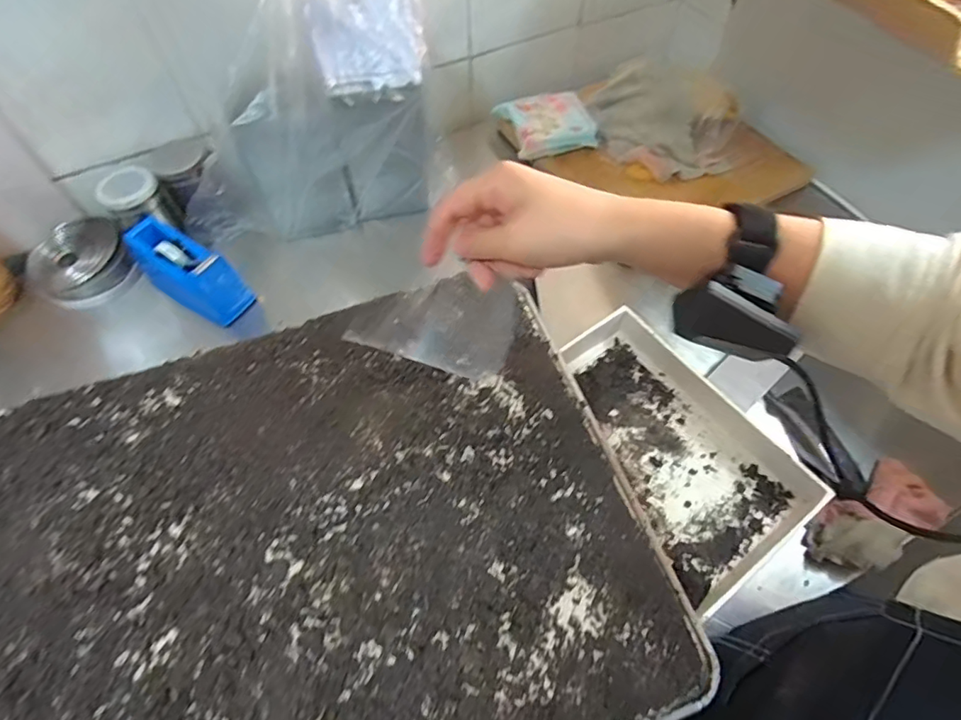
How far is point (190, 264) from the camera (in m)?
0.617
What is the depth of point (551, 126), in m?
0.781
